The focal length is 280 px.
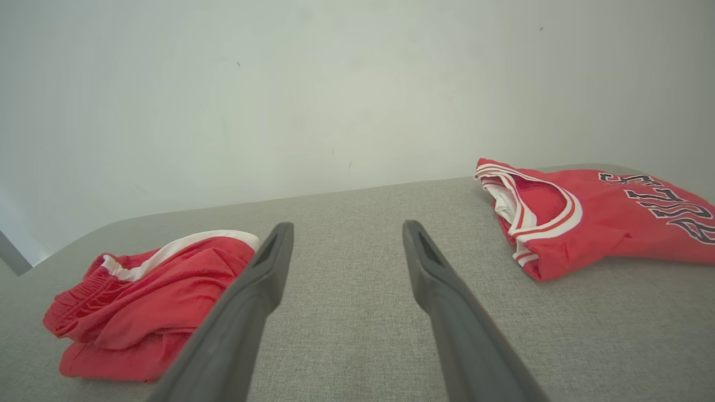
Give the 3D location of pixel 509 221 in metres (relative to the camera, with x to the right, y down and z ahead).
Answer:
(0.159, -0.001, 0.287)

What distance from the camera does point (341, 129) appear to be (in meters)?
0.59

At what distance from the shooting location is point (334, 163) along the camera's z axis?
24.87 inches

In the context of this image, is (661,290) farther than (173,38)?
No

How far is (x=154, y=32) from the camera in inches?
21.35

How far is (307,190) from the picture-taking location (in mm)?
669

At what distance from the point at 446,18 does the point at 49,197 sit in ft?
3.70

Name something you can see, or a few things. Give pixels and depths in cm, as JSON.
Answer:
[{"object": "red jersey", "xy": [604, 218], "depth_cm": 24.4}]

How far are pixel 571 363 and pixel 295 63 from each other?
0.61 meters

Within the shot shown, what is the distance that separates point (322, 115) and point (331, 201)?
247mm

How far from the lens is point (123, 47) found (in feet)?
1.84

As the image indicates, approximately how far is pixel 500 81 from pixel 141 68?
748mm

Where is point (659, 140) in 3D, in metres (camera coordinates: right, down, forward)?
(0.611, -0.166, 0.526)

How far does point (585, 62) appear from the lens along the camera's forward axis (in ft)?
1.60

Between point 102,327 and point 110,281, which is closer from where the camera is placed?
point 102,327

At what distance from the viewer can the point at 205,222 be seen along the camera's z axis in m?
0.44

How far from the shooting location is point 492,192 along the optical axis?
1.065ft

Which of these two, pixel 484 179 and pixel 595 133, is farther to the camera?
pixel 595 133
